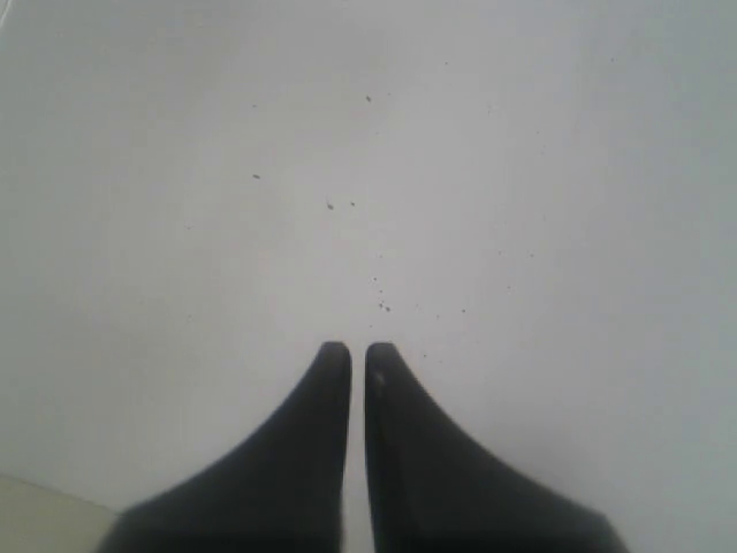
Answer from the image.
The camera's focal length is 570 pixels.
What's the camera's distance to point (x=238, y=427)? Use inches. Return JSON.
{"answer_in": 25.0}

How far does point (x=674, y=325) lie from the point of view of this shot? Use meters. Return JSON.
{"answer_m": 0.673}

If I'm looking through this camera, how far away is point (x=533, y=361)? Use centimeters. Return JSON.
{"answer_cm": 66.6}

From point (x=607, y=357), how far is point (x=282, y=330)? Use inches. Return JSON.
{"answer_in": 15.0}

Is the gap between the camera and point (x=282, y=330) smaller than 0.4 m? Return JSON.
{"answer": false}

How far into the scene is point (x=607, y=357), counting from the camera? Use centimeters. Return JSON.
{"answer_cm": 67.1}

